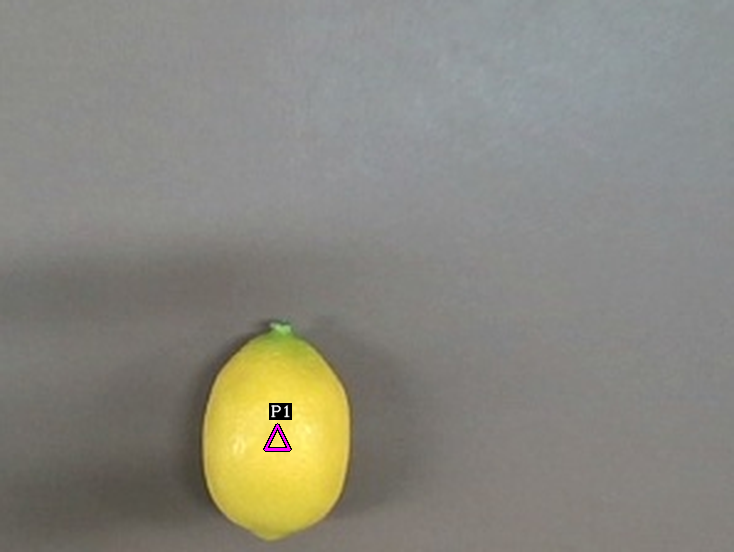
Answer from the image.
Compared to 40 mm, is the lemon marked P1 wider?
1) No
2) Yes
2

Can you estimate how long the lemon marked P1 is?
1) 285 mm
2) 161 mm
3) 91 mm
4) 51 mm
3

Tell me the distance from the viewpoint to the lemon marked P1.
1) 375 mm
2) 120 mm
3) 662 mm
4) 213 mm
1

